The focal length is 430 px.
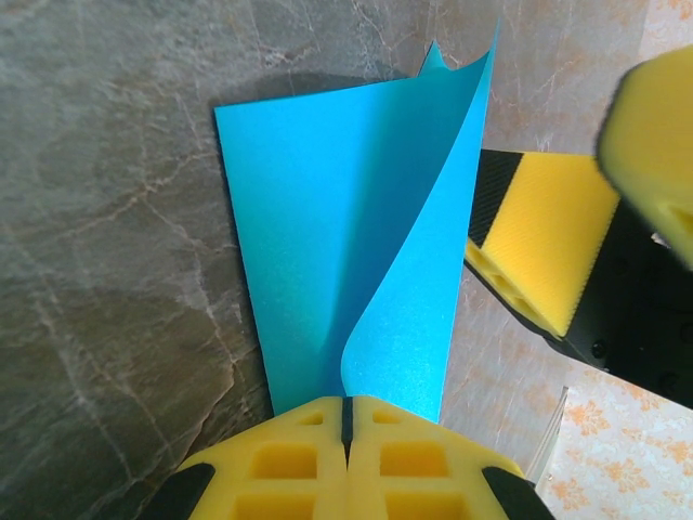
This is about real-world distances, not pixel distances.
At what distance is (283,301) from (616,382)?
0.676 m

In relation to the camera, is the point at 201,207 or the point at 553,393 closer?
the point at 201,207

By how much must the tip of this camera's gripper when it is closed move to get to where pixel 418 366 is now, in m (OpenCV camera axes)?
(0.018, -0.008, 0.014)

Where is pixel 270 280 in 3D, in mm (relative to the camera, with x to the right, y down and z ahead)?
(-13, 3, 77)

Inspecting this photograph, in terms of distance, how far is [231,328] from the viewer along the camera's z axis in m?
0.076

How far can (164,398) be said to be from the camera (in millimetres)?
68

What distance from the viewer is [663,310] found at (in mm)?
122

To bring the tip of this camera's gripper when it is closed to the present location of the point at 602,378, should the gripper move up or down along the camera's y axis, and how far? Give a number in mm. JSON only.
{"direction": "down", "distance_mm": 134}

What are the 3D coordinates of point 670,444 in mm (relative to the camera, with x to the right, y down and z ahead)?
(446, 248, 572)

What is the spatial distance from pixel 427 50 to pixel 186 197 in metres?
0.078

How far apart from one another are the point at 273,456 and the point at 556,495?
2.562 ft

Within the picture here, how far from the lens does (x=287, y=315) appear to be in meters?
0.082

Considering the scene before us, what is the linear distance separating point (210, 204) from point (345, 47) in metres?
0.043

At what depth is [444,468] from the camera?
6.6 cm

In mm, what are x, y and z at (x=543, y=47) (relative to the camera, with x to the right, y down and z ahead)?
(89, -94, 186)

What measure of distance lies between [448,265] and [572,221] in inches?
1.79

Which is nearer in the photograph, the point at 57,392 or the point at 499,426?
the point at 57,392

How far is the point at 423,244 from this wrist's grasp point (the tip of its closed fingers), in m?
0.043

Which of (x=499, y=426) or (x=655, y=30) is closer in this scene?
(x=499, y=426)

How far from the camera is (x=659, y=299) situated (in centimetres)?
12.4

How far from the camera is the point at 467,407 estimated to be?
0.692 ft

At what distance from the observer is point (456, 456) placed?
66mm

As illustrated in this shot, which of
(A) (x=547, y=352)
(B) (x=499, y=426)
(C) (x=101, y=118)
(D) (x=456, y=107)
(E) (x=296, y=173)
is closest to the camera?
(C) (x=101, y=118)

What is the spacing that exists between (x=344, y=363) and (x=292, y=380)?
13 millimetres

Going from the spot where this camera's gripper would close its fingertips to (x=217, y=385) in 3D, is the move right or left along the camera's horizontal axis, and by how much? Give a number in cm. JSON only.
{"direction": "left", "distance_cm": 2.3}

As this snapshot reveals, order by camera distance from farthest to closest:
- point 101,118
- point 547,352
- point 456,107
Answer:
1. point 547,352
2. point 456,107
3. point 101,118

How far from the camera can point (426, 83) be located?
97mm
